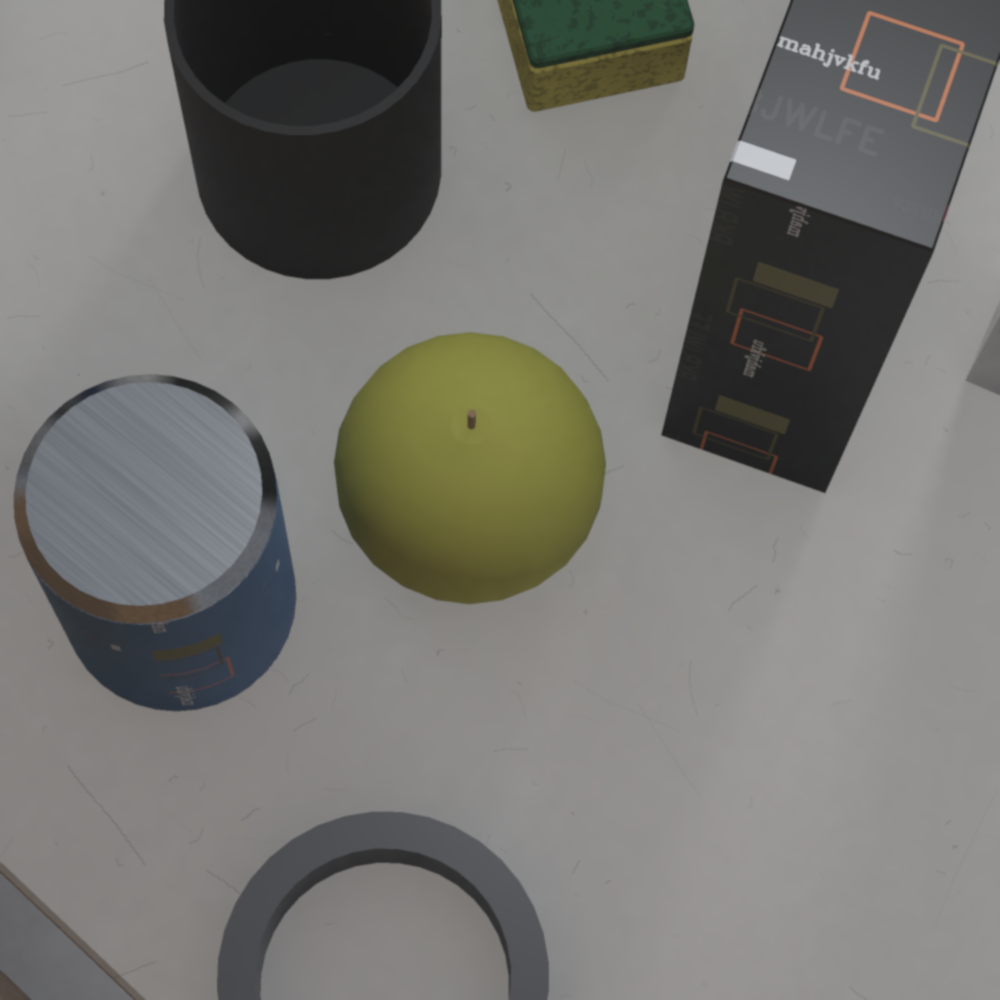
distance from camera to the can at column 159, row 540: 0.710 metres.
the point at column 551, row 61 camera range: 0.843 metres.
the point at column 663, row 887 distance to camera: 0.793 metres.
